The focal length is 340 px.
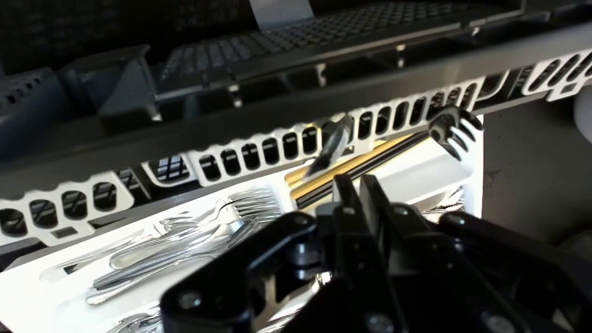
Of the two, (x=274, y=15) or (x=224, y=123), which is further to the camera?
(x=274, y=15)

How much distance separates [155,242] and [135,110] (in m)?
0.302

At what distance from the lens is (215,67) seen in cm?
18.4

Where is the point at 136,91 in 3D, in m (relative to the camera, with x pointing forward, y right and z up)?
(0.119, -0.057, 0.027)

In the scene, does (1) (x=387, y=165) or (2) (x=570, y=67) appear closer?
(2) (x=570, y=67)

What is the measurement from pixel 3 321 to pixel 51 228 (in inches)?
7.83

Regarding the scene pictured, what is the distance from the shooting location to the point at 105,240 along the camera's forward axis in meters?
0.341

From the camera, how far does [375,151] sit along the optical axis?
37.7 centimetres

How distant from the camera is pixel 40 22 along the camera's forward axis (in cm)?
25.3

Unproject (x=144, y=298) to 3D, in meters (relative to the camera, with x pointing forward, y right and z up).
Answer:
(0.353, -0.160, -0.136)

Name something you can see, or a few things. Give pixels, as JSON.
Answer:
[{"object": "slim silvery utensil", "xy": [329, 150]}]

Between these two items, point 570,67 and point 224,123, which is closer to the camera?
point 224,123

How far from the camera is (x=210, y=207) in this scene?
35.4cm

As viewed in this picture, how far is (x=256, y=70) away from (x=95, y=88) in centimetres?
7.3

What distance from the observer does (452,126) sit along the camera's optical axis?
0.211m

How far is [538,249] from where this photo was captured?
4.09 inches

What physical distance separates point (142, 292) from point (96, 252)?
0.205 ft

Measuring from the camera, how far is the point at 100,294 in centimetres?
36.2
